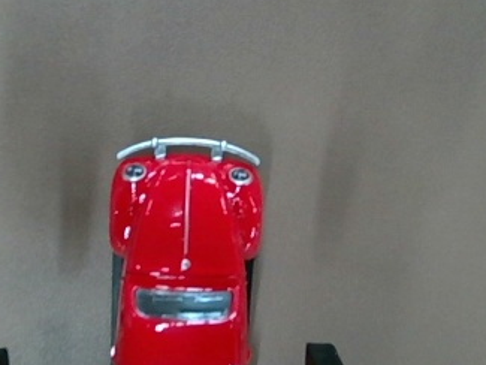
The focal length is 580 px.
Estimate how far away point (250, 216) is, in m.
0.167
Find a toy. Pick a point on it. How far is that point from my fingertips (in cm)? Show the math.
Where the fingertips would meet: at (159, 364), depth ≈ 16.4 cm
Toy: at (186, 205), depth ≈ 15.7 cm
Ahead = object depth - fingertip depth = 15.7 - 16.4 = -0.7 cm
Right of the fingertips ≈ 0.8 cm
Down from the fingertips ≈ -4.6 cm
Distance = √(ahead² + right² + down²) = √((-0.7)² + 0.8² + (-4.6)²) = 4.7 cm
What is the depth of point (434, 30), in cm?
17.9
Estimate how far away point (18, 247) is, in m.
0.182
